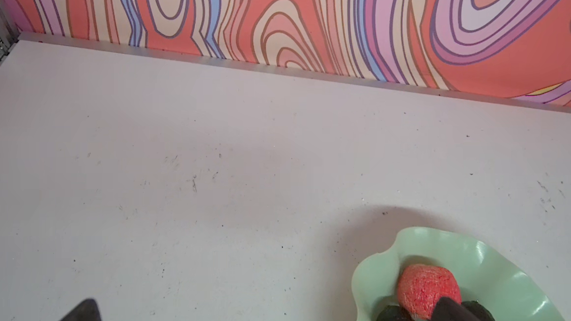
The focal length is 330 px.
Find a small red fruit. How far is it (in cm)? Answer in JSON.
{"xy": [428, 281], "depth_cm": 30.9}
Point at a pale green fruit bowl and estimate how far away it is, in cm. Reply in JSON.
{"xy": [493, 281], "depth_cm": 34.0}
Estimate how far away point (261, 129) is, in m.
0.476
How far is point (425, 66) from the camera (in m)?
0.575
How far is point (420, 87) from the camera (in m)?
0.597
